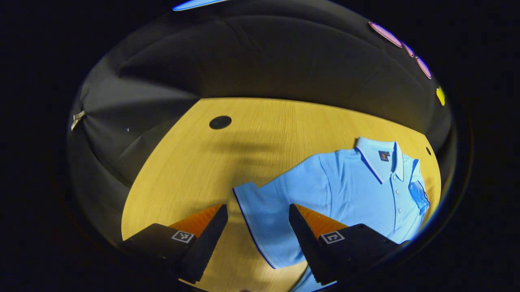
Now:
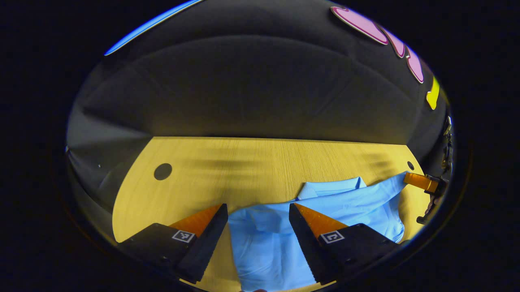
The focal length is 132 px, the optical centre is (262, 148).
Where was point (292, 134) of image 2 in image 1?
[341, 102]
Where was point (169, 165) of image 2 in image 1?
[227, 117]
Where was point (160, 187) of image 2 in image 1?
[219, 135]
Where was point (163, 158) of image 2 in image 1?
[216, 114]
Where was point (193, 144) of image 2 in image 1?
[250, 103]
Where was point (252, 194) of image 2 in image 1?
[319, 142]
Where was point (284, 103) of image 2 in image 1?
[342, 72]
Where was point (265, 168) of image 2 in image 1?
[324, 124]
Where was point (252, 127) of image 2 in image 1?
[312, 90]
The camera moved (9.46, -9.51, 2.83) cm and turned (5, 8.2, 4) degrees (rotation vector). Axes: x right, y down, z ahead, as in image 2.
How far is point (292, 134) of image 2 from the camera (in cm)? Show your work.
Match in image 1: (341, 102)
Lens distortion: too large to triangulate
Depth ≈ 31.2 cm
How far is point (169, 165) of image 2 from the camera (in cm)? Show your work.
Match in image 1: (227, 117)
Lens distortion: too large to triangulate
Depth ≈ 25.9 cm
